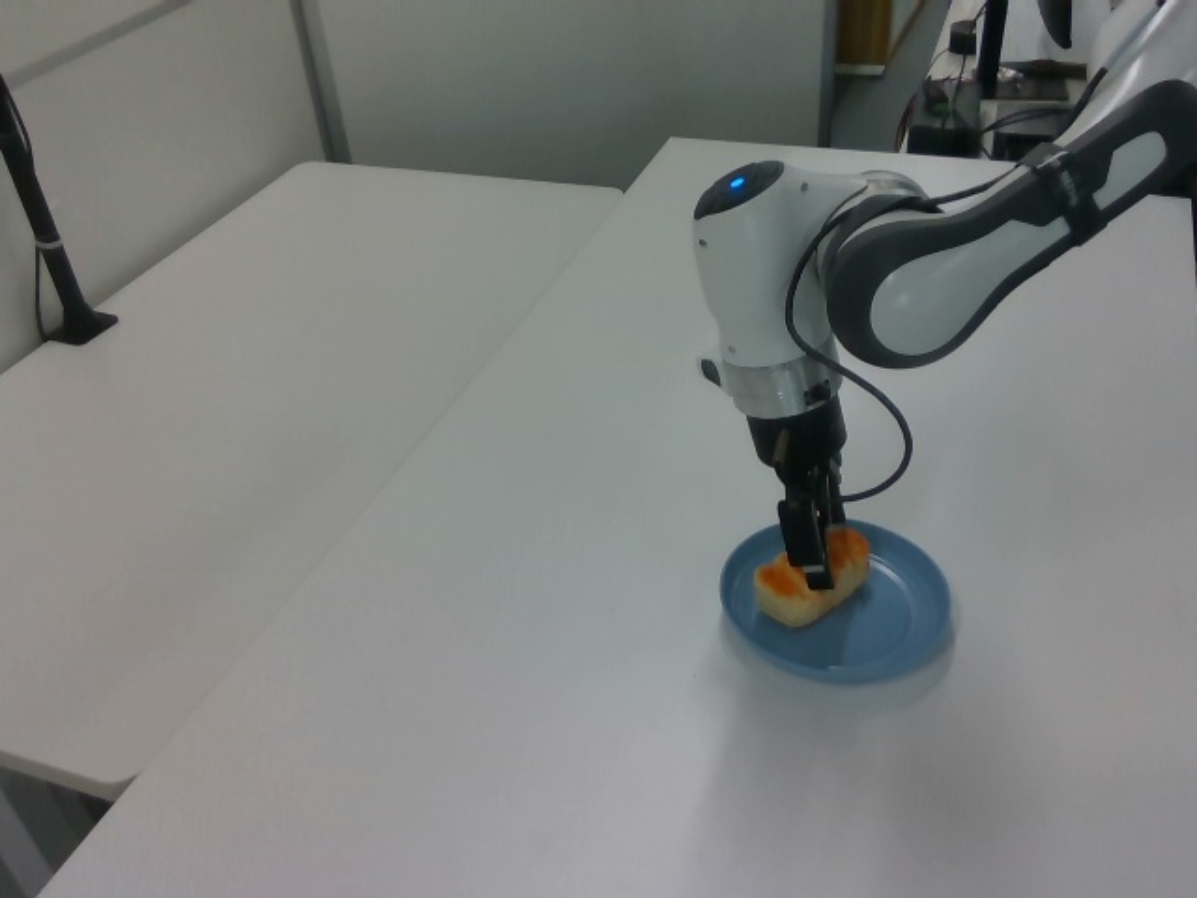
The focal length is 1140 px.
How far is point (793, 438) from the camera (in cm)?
88.3
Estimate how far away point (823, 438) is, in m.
0.887
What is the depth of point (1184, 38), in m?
0.712
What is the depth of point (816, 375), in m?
0.853
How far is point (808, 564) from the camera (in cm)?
90.3
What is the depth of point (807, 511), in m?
0.881
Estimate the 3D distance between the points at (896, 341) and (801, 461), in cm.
17.8
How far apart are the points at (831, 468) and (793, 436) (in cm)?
7.9
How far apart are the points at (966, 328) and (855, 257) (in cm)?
8.6
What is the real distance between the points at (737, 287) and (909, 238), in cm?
13.3
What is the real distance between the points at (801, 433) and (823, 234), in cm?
15.6
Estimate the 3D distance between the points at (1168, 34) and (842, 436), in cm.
35.4
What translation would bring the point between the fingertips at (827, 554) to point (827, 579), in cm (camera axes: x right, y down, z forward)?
-1.0, 1.6, -4.8
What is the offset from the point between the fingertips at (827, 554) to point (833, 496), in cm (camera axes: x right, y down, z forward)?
0.8, -4.9, 1.7
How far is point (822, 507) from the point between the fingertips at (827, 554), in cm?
8.2
